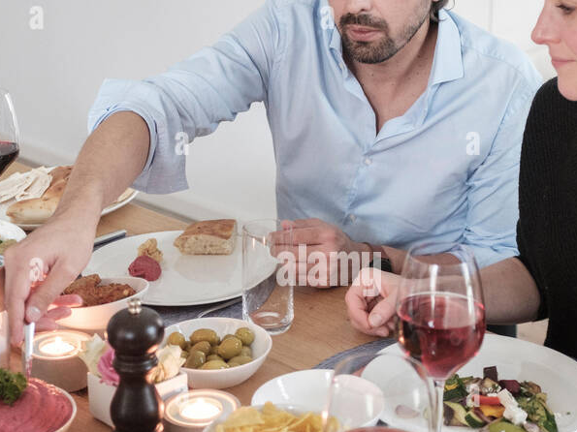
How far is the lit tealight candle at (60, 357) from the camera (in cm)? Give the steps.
Edge pixels: (70, 330), (70, 393)
Physical size ~ 7.8 cm
Size in the image = 393 - 330 = 63 px
Focal length ~ 1160 px
Distance = focal length * physical size / size in the image = 1160 * 7.8 / 63 = 143.6 cm
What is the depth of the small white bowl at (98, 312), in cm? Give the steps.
Edge pixels: (63, 327), (130, 276)
Physical size ~ 11.1 cm
Size in the image = sqrt((130 - 63)**2 + (327 - 276)**2) = 84 px
Distance = focal length * physical size / size in the image = 1160 * 11.1 / 84 = 153.3 cm
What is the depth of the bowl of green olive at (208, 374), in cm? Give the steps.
Edge pixels: (167, 337), (271, 337)
Physical size ~ 12.9 cm
Size in the image = 271 - 167 = 104 px
Distance = focal length * physical size / size in the image = 1160 * 12.9 / 104 = 143.9 cm
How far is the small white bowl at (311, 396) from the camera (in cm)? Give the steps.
Edge pixels: (265, 382), (381, 417)
Physical size ~ 14.1 cm
Size in the image = sqrt((381 - 265)**2 + (417 - 382)**2) = 121 px
Distance = focal length * physical size / size in the image = 1160 * 14.1 / 121 = 135.2 cm
